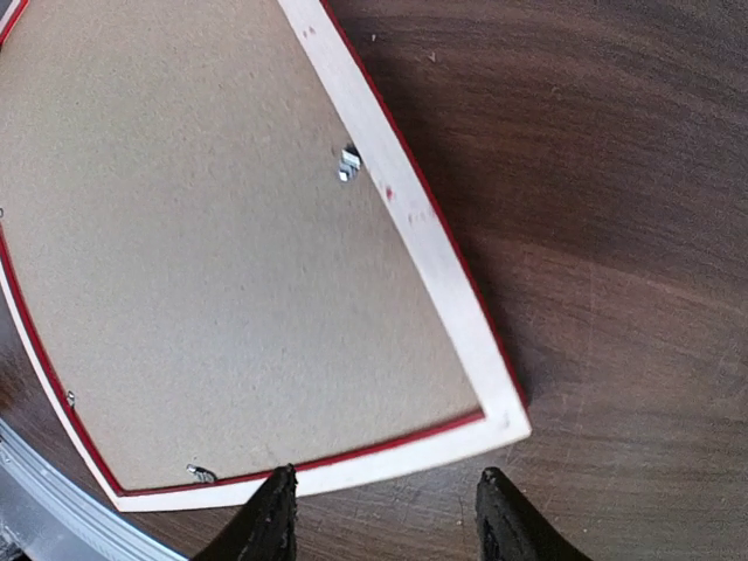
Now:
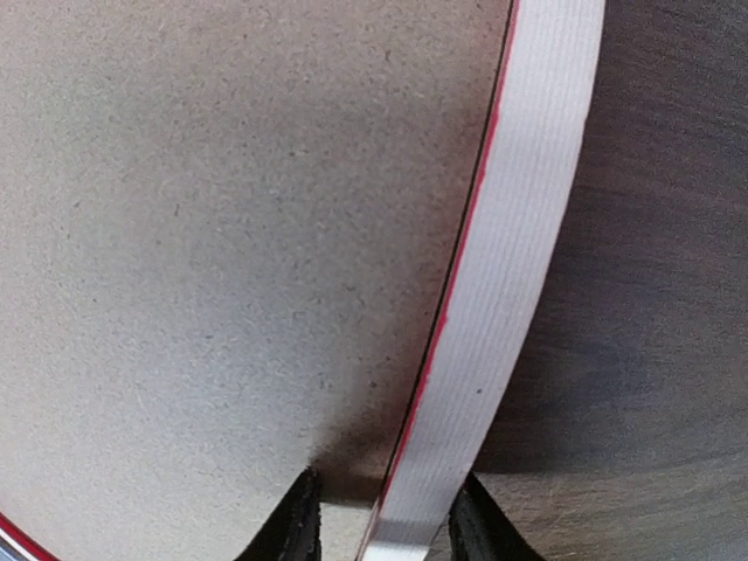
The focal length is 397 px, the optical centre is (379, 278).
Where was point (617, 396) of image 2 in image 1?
[554, 378]
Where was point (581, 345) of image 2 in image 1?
[534, 343]
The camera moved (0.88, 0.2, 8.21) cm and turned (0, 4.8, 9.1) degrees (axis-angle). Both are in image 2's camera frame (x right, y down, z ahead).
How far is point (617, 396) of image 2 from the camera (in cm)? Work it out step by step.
Match in image 1: (554, 378)
Lens distortion: too large to triangulate
Depth ≈ 8.8 cm
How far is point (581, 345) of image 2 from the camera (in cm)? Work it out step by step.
Match in image 1: (534, 343)
Lens distortion: too large to triangulate
Depth ≈ 8.7 cm
